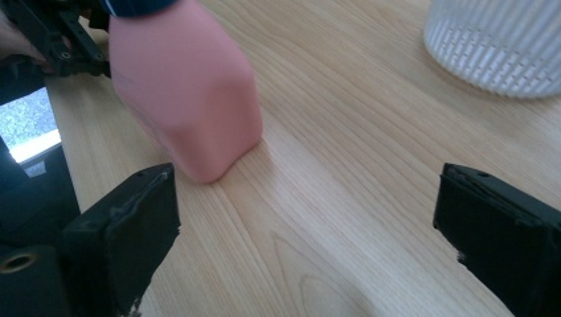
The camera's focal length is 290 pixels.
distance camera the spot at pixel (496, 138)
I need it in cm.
20.2 cm
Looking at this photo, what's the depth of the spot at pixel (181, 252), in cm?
17.6 cm
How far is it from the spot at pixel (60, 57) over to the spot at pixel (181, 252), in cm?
16.8 cm
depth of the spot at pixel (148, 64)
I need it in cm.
13.2 cm
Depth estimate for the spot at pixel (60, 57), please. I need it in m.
0.208 m
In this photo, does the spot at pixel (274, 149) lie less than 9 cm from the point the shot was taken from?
no
